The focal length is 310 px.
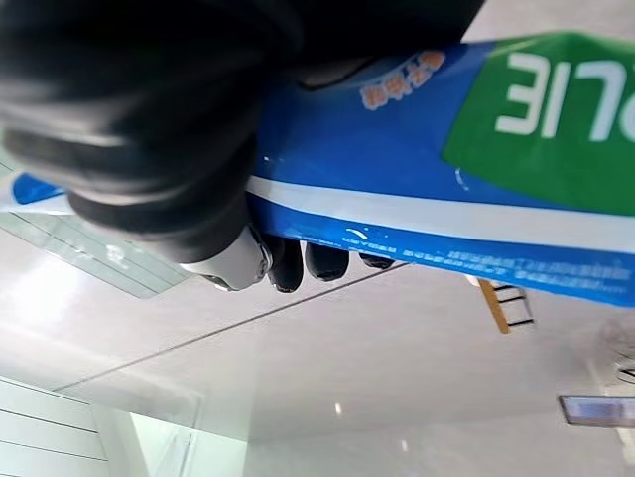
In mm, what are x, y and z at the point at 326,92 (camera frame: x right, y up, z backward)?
(6, 38, -74)

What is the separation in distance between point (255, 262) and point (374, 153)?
52 millimetres

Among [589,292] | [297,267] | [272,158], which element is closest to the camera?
[589,292]

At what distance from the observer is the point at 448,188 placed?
0.214ft

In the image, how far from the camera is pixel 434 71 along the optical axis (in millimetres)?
64

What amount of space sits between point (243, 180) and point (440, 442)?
1.389 metres

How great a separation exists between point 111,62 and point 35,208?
0.108 meters

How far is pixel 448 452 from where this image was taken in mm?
1120

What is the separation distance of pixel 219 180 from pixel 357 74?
0.131 feet

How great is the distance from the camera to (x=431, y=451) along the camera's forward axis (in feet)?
3.790

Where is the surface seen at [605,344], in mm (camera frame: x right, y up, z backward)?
(731, -219, -749)

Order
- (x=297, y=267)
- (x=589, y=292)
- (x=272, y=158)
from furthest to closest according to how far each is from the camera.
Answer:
1. (x=297, y=267)
2. (x=272, y=158)
3. (x=589, y=292)

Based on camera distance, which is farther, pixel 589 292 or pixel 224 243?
pixel 224 243

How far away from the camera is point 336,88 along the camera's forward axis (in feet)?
0.241

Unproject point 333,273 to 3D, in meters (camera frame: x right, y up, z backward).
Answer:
(0.014, -0.009, -0.141)

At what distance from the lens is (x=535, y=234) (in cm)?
6.1

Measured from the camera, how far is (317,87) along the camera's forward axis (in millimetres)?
76

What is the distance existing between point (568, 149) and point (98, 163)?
83mm

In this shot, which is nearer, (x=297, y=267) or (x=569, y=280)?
(x=569, y=280)

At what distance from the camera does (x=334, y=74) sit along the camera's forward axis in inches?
2.92

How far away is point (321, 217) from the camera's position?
81 mm

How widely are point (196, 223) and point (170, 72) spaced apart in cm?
3.1
